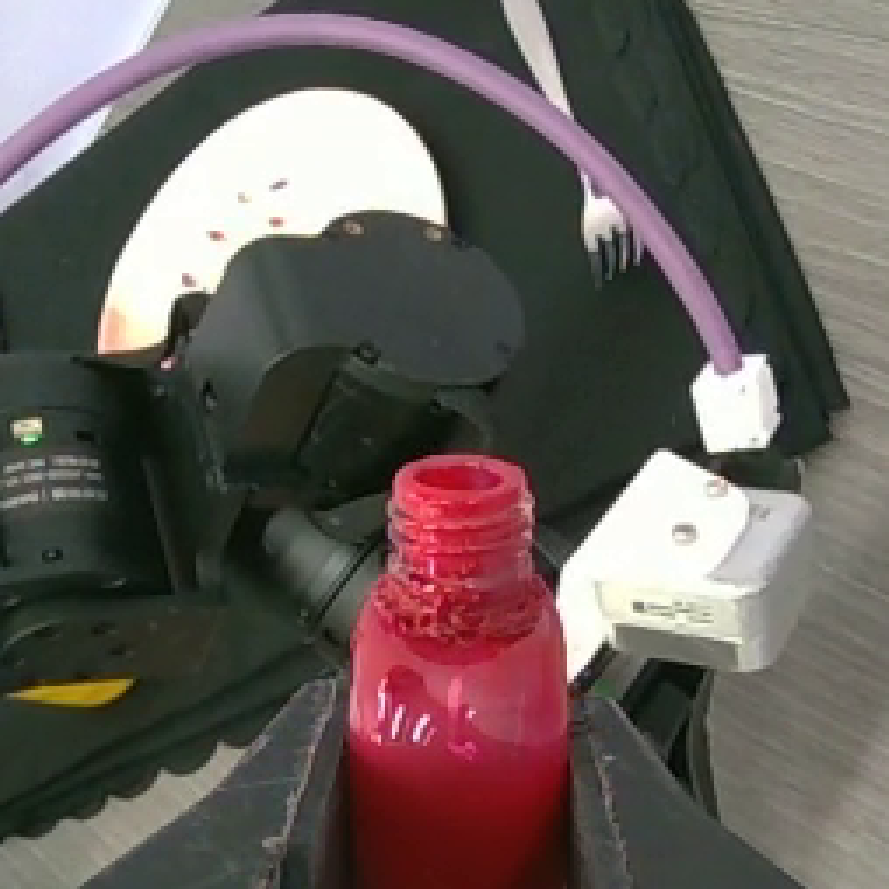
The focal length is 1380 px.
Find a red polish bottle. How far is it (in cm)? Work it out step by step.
Location: (456, 649)
Endpoints: (348, 749), (565, 749)
Size in pixels = 565 - 348 = 217 px
True size ≈ 1.9 cm
Distance = focal length × true size / size in pixels = 1380 × 1.9 / 217 = 12.1 cm
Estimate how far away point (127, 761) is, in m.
0.630
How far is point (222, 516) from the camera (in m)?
0.343
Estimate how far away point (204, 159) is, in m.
0.698
